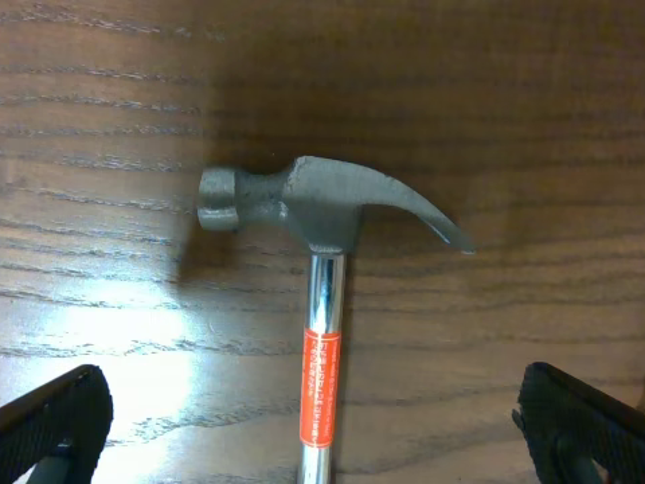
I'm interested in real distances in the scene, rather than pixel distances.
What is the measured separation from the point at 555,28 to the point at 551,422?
0.092 metres

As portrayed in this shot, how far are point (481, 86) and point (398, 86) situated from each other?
21mm

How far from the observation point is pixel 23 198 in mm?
111

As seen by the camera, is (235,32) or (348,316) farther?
(348,316)

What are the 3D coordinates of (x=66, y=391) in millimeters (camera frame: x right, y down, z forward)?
(-47, 28, 79)

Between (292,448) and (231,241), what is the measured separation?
2.70 inches

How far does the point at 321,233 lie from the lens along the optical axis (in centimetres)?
10.4

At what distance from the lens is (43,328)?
0.121 meters

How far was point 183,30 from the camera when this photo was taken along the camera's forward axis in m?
0.104

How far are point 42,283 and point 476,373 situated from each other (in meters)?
0.128

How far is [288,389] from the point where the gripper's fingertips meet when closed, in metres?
0.037

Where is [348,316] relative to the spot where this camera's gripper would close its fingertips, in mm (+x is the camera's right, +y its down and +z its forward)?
(11, -13, 31)

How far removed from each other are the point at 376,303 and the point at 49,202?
9.3 centimetres

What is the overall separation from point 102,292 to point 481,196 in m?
0.107

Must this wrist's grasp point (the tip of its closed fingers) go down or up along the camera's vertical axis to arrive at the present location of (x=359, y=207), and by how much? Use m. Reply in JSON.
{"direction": "up", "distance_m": 0.043}

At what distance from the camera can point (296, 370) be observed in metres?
0.129

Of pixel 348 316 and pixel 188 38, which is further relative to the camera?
pixel 348 316

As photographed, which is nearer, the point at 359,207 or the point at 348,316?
the point at 359,207

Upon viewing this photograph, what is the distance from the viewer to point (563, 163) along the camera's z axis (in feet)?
0.388

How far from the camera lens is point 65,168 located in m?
0.110

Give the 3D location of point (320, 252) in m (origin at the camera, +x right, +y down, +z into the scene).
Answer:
(-0.001, 0.002, 0.106)

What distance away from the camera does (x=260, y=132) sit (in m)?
0.111

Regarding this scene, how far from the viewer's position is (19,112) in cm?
10.6

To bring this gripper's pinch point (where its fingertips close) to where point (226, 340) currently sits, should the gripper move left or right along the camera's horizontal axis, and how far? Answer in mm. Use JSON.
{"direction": "left", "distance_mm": 24}

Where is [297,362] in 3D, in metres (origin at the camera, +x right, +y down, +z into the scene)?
(-0.007, 0.035, 0.128)
